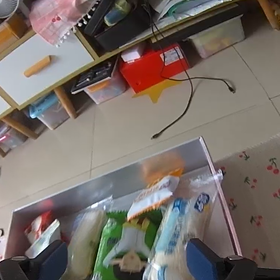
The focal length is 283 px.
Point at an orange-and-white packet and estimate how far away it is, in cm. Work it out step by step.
Pixel: (153, 196)
Opposite edges: (127, 216), (179, 179)
Apparent size = √((179 - 127)² + (216 - 179)²) = 64 px
Actual size ≈ 5.8 cm
Depth = focal length × actual size / apparent size = 283 × 5.8 / 64 = 25.6 cm
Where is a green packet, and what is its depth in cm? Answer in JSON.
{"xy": [123, 256], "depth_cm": 22.5}
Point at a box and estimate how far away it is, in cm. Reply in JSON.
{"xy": [104, 183], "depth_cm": 30.6}
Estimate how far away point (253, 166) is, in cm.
26.4
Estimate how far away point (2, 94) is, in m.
0.967
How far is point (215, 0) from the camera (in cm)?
69.7
